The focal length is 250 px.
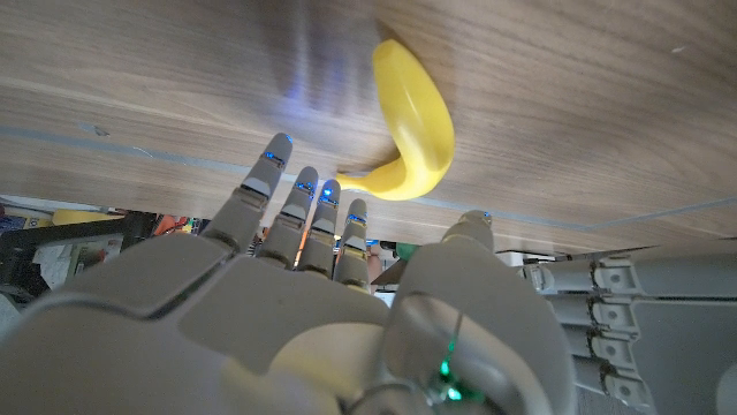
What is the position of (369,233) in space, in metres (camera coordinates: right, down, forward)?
(0.012, 0.037, 0.523)

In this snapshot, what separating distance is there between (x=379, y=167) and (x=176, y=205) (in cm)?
35.7

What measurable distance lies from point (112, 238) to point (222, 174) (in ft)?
1.310

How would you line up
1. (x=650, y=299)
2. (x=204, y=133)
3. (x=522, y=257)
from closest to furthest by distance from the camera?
(x=650, y=299) → (x=204, y=133) → (x=522, y=257)

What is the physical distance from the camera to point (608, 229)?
1.305 feet

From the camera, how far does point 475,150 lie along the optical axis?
20.9 cm

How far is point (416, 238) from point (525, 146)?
1.126 feet

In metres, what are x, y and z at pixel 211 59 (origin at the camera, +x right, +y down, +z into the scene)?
(-0.082, -0.077, 0.138)

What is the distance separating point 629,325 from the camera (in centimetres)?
14.7

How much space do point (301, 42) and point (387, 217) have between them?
11.64 inches

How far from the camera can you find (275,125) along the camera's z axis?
19.1cm

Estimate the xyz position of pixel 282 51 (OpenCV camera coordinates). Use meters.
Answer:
(-0.041, -0.077, 0.131)

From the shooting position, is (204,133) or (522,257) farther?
(522,257)

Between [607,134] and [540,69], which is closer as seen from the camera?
[540,69]

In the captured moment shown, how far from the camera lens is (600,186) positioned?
0.845 feet

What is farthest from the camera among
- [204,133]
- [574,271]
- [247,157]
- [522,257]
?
[522,257]

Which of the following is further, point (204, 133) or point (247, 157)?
point (247, 157)

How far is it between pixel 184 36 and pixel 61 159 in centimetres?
26.8

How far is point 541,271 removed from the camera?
20.3 cm

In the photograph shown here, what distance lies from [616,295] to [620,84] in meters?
0.111

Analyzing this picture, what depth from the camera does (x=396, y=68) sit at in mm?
118

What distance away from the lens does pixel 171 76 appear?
0.152m

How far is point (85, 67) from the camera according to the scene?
148mm
